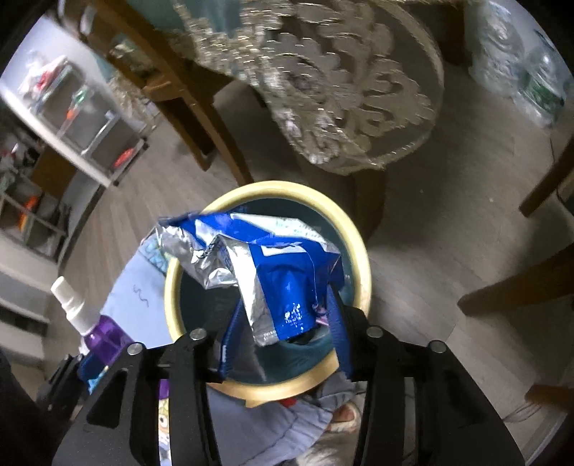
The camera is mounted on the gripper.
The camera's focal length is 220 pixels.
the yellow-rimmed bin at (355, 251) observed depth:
20.9 cm
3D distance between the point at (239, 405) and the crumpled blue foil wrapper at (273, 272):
22.0 cm
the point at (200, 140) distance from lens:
71.6 cm
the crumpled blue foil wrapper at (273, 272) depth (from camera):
10.5 cm
